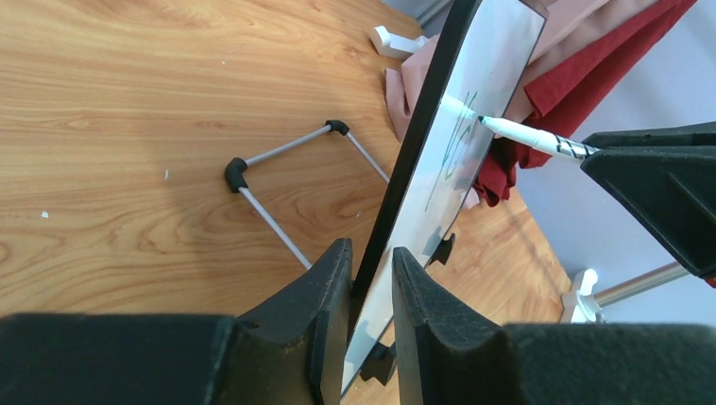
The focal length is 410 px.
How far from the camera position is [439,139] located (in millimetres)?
134

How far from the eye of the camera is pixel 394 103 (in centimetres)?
50.6

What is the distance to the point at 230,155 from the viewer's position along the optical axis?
0.911 ft

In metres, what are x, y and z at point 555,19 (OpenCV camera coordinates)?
(0.210, -0.195, 0.421)

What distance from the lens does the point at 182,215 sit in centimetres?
23.0

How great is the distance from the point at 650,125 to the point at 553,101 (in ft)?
1.312

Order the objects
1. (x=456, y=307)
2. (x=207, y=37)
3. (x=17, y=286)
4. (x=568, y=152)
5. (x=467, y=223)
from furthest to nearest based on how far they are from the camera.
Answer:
(x=467, y=223), (x=207, y=37), (x=568, y=152), (x=17, y=286), (x=456, y=307)

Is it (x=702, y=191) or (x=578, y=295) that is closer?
(x=702, y=191)

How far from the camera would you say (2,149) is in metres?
0.181

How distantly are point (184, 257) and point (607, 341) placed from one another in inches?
8.60

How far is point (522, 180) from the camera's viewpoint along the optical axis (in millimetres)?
828

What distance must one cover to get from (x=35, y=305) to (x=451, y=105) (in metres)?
0.175

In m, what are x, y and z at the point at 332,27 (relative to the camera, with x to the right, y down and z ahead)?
(-0.032, -0.215, 0.501)

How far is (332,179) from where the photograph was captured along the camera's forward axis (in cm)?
35.1

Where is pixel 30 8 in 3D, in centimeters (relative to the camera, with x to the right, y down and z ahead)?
(-17.5, -10.4, 22.2)

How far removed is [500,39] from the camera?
0.155 m

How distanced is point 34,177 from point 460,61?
190 mm

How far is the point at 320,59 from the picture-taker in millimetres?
438

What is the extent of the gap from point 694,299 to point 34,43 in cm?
95.3

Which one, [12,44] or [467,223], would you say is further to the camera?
[467,223]

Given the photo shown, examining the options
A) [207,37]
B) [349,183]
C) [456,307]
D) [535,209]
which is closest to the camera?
[456,307]

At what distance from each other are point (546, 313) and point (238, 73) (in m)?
0.513

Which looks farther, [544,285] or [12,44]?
[544,285]
